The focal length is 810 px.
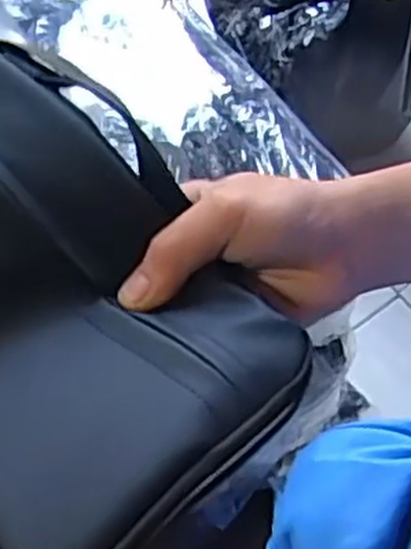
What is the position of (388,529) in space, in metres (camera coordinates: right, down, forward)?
(0.095, 0.131, 0.431)

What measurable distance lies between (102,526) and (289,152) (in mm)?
393

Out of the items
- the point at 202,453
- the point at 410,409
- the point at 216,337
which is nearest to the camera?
the point at 202,453

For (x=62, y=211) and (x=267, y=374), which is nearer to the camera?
(x=267, y=374)

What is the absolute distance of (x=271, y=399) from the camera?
1.001 feet

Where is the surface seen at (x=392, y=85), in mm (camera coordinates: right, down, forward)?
(303, -305, 1282)

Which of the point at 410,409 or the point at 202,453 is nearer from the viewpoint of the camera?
the point at 202,453

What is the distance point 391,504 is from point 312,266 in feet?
0.521

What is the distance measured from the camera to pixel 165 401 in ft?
0.988

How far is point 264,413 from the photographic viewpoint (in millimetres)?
301

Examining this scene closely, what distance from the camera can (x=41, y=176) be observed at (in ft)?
1.135

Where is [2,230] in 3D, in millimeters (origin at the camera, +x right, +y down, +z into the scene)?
(-85, -19, 339)

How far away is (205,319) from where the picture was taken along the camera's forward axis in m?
0.331

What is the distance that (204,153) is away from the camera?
0.597 meters

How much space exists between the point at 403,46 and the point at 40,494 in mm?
1114

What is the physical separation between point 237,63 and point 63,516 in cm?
46.9

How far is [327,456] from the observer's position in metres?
0.483

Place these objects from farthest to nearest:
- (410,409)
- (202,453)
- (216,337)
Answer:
(410,409) > (216,337) > (202,453)

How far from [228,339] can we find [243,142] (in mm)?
317

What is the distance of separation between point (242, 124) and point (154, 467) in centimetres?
38.3

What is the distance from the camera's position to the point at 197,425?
29.3 cm

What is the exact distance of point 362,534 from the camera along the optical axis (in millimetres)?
433

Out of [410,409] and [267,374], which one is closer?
[267,374]
